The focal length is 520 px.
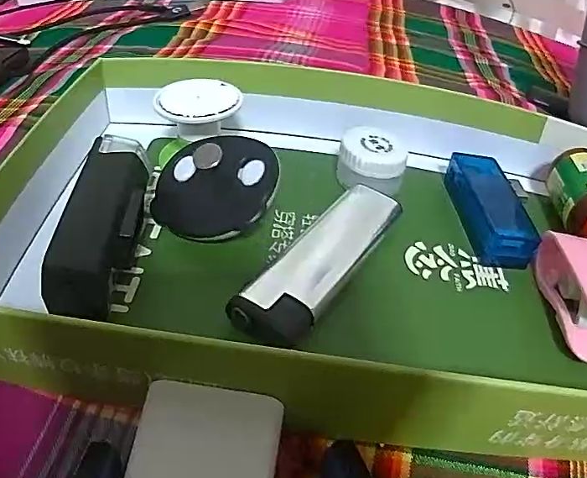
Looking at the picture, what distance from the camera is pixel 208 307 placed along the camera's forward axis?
0.504 ft

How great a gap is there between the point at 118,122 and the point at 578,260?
20.3cm

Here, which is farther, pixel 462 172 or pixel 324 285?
pixel 462 172

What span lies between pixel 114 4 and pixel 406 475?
420mm

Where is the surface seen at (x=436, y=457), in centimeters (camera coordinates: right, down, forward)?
(4.0, 5.6, 12.6)

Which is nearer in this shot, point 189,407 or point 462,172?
point 189,407

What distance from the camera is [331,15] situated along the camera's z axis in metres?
0.392

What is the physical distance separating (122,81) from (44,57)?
5.15 inches

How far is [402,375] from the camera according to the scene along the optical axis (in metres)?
0.104

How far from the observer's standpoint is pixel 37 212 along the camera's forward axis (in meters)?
0.170

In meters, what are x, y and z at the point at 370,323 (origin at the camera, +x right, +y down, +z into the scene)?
(0.024, 0.025, 0.156)

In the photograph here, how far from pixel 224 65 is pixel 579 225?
0.520 feet

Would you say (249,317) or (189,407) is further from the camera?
(249,317)

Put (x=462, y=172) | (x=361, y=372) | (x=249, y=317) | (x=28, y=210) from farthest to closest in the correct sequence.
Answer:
(x=462, y=172), (x=28, y=210), (x=249, y=317), (x=361, y=372)

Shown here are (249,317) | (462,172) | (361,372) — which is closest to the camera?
(361,372)

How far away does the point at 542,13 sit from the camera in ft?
1.503

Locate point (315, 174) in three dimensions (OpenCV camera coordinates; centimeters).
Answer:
(0.9, -2.7, 21.1)

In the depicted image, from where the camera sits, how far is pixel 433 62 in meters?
0.340

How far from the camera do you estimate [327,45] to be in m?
0.337

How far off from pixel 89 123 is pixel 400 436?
0.176 m

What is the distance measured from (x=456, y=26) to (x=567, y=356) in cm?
35.5

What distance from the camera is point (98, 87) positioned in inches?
8.38

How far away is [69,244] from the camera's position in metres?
0.131
